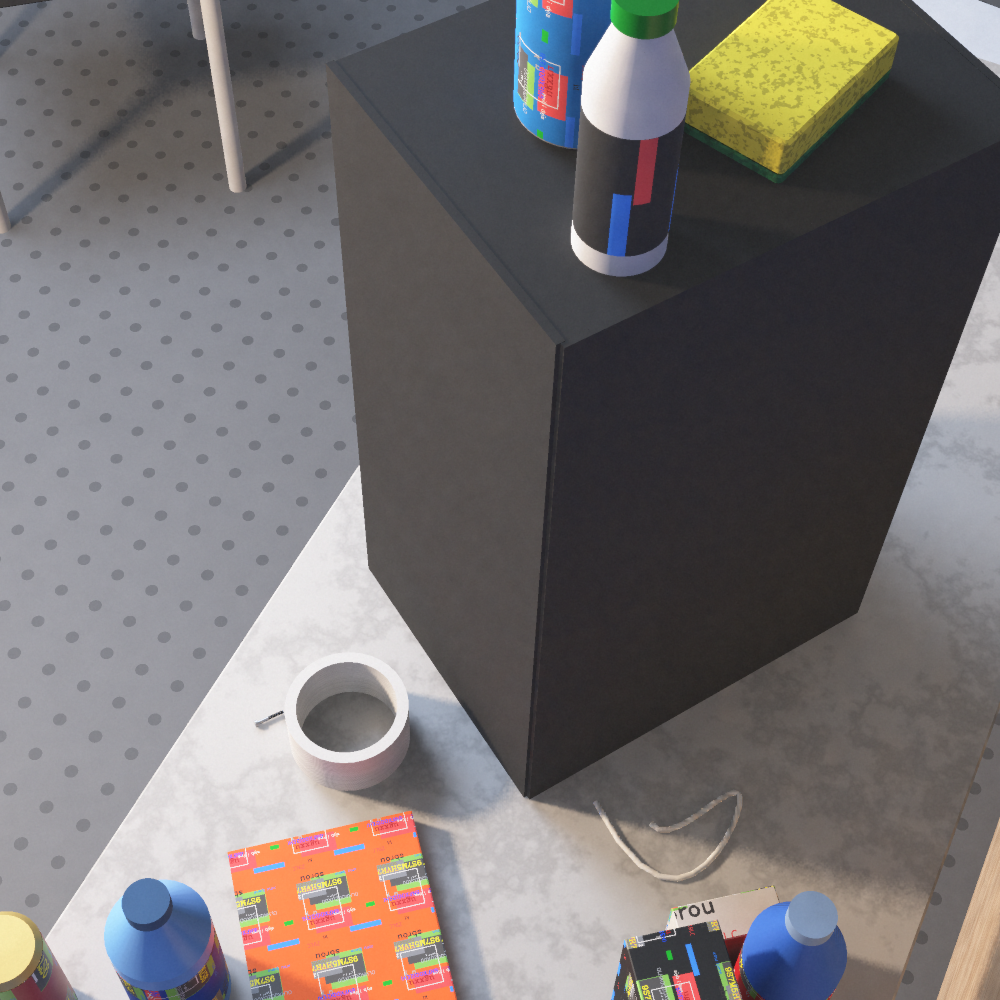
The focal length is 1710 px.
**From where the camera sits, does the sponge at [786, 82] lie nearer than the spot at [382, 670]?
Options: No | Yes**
Yes

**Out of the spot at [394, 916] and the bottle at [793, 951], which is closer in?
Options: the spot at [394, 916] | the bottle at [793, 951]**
the bottle at [793, 951]

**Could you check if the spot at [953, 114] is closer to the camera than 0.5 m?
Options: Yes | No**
No

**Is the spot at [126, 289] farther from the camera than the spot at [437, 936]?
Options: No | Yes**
Yes

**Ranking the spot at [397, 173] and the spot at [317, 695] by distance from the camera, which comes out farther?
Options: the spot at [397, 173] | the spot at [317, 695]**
the spot at [317, 695]

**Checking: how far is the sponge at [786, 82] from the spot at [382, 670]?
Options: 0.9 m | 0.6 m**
0.6 m

